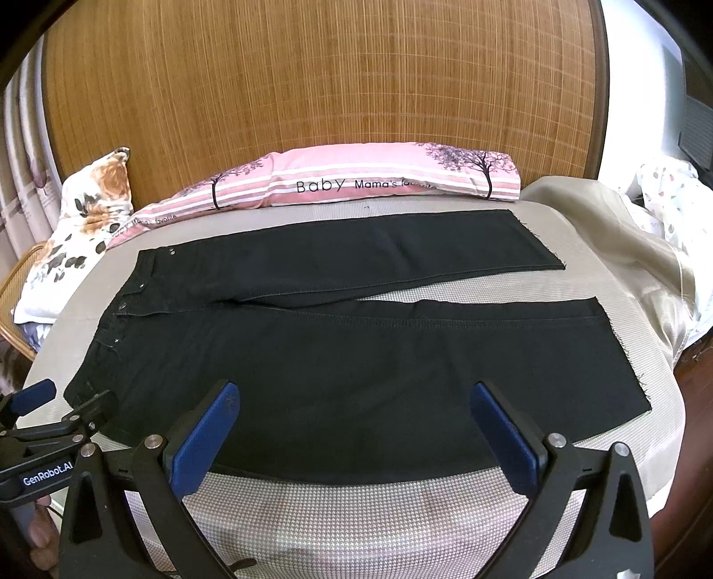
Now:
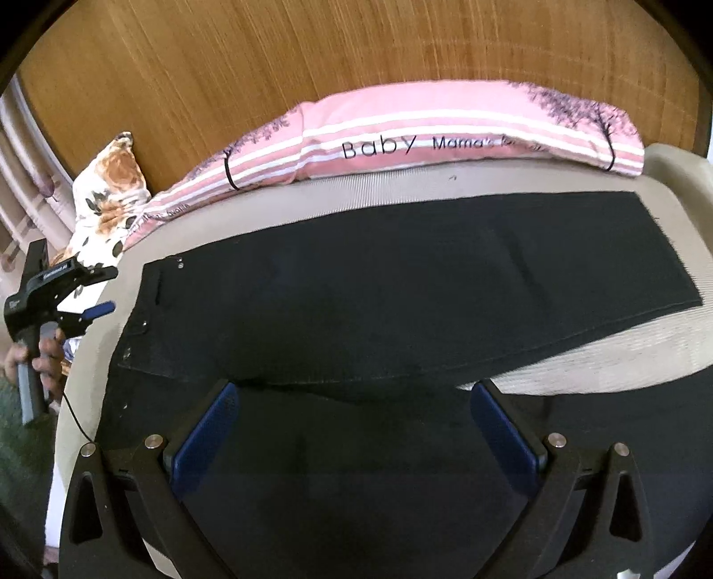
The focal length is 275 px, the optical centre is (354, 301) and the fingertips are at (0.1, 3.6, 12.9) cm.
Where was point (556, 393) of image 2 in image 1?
[422, 302]
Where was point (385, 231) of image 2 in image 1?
[319, 233]
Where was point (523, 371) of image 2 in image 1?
[399, 292]
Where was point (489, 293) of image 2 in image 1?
[379, 260]
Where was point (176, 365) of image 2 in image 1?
[172, 304]
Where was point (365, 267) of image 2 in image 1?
[305, 249]
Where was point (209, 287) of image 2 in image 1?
[198, 263]
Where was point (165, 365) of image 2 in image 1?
[164, 305]
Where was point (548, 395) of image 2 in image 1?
[415, 302]
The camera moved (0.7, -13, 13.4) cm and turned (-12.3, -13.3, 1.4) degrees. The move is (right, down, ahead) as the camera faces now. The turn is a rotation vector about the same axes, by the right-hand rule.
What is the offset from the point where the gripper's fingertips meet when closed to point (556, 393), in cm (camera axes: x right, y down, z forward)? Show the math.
In image 1: (422, 302)
Lens distortion: too large to triangulate
Depth ≈ 14.9 cm
Right of the camera ≈ 14.4 cm
Down from the camera ≈ 6.5 cm
Offset = (right, down, depth) − fingertips = (14.4, 6.5, 14.9) − (0.1, 3.6, 12.9) = (14.3, 2.9, 2.0) cm
If I closed now, would that point be between the fingertips? no
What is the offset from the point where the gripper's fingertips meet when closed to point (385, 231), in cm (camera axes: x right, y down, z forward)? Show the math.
In image 1: (319, 233)
Lens distortion: small
Without the rotation = (319, 233) rotated by (12.3, 13.3, -1.4) degrees = (381, 166)
Shift in y = 166 − 231 = -65 px
Pixels from centre = 166 − 301 = -135 px
Depth = (focal length × move down − pixels from centre × move ahead) / shift = (275 × (-13) − (-135) × 13.4) / (-65) = (-3575 − (-1809)) / (-65) = -1766 / (-65) = 27.2 cm
Right of the camera ≈ 3.2 cm
Down from the camera ≈ -7.1 cm
Offset = (right, down, depth) − fingertips = (3.2, -7.1, 27.2) − (0.1, 3.6, 12.9) = (3.1, -10.7, 14.3) cm
If I closed now, would that point be between the fingertips? no
